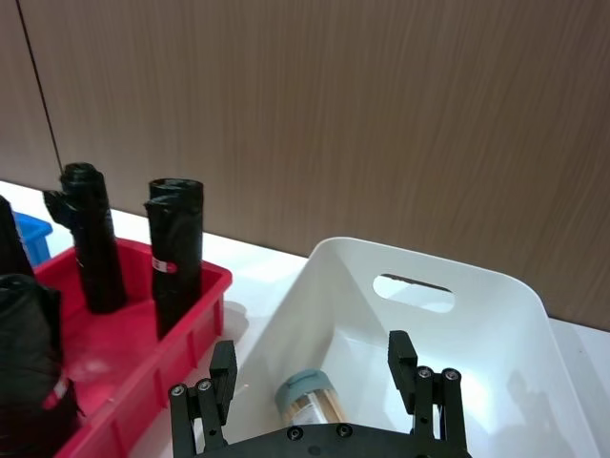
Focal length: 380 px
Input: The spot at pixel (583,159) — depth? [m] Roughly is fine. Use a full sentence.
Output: The camera sees the spot at pixel (583,159) at a depth of 0.38 meters.
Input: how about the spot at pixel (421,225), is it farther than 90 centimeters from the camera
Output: No
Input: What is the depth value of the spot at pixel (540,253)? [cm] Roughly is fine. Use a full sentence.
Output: The spot at pixel (540,253) sits 44 centimeters from the camera.
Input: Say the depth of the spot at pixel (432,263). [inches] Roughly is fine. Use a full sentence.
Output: The camera is separated from the spot at pixel (432,263) by 14 inches.
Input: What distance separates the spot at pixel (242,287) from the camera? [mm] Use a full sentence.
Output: The distance from the camera to the spot at pixel (242,287) is 480 millimeters.
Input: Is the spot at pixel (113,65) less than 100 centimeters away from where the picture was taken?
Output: Yes
